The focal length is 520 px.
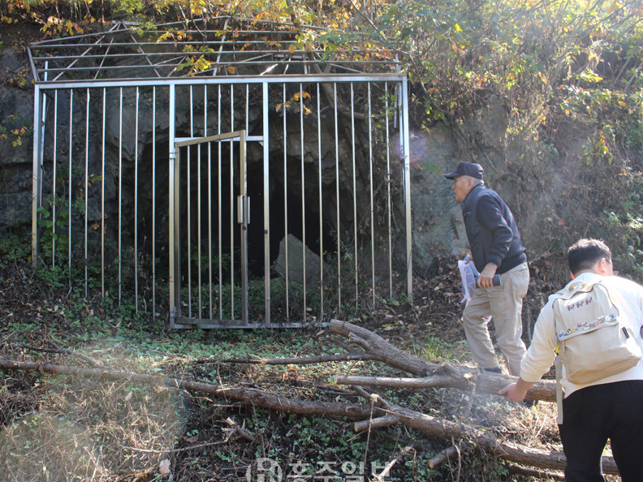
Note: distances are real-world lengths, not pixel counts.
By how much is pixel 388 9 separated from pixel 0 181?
587cm

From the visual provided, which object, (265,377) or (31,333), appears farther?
(31,333)

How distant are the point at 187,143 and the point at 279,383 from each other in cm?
363

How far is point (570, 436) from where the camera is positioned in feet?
8.74

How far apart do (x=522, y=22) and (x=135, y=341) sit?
6.33m

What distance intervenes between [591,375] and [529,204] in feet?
16.1

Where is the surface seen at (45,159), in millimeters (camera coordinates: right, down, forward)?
(-3854, -1137, 7183)

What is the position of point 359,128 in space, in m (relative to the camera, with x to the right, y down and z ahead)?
(0.53, -1.60, 7.45)

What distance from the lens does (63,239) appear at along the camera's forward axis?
22.3 ft

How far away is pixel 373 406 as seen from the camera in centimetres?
361

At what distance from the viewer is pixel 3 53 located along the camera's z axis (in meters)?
7.76

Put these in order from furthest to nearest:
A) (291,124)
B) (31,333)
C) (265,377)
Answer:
(291,124) → (31,333) → (265,377)

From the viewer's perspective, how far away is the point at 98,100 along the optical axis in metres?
7.63

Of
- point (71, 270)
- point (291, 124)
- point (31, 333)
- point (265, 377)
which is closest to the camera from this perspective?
point (265, 377)

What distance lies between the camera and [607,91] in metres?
6.99

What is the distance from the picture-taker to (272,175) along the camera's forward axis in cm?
889

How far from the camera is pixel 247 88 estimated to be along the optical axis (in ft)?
22.1

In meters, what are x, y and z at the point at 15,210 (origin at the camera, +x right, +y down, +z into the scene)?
(-4.37, -0.43, 7.35)

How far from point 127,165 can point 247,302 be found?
9.75 feet

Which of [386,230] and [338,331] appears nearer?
[338,331]

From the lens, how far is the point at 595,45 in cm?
732

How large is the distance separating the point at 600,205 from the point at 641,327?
197 inches

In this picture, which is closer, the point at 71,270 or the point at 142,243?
the point at 71,270
